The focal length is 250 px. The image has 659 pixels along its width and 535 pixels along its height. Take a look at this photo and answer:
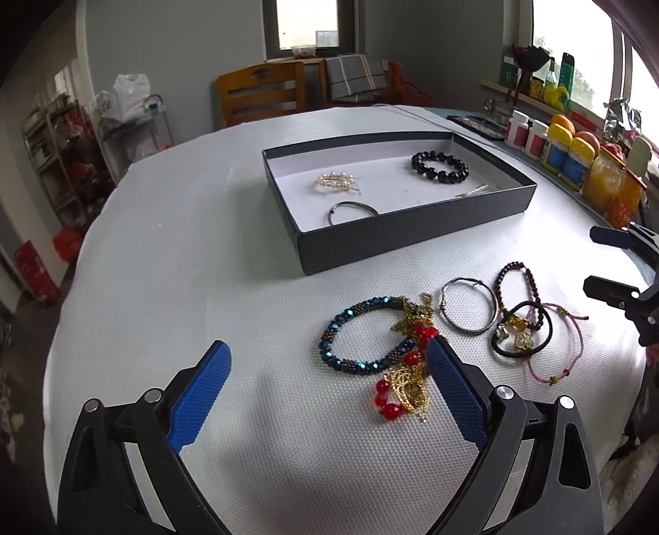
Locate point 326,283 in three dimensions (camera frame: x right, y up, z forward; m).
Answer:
(-0.002, -0.009, 0.185)

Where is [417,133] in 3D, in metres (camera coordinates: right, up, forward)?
(0.128, 0.201, 0.312)

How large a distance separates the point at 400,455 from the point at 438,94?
1.456m

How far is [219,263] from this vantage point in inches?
7.98

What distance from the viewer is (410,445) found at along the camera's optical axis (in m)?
0.108

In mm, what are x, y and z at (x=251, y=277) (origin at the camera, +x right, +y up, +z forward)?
(-61, -4, 192)

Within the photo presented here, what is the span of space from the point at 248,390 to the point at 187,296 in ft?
0.313

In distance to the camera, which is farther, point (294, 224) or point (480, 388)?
point (294, 224)

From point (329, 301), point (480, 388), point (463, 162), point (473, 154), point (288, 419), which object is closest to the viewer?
point (480, 388)

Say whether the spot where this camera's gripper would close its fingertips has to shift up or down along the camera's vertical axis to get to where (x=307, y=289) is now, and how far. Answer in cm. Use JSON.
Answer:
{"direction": "up", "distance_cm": 2.2}

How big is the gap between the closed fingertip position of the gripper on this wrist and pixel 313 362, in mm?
26

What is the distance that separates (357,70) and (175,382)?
134.1 centimetres

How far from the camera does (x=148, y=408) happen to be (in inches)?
2.19

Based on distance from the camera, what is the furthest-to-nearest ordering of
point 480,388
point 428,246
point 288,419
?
1. point 428,246
2. point 288,419
3. point 480,388

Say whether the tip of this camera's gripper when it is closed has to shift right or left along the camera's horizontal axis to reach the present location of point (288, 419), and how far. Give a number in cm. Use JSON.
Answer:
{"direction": "left", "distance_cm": 2.3}

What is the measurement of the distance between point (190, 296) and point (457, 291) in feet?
0.683

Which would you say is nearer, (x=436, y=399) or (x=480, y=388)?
(x=480, y=388)

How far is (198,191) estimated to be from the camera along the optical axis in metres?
0.294

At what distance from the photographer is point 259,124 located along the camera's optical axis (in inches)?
19.36

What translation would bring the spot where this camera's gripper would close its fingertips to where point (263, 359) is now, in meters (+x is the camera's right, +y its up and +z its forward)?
(-0.041, -0.019, 0.016)

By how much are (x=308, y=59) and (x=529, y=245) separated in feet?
4.106

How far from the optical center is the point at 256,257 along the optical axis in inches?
8.11

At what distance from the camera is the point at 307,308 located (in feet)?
0.562

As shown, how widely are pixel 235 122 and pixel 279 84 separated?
0.286 metres

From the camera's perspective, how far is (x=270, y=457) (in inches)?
4.18

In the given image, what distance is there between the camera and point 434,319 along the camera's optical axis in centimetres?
16.1

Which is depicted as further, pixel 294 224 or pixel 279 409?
pixel 294 224
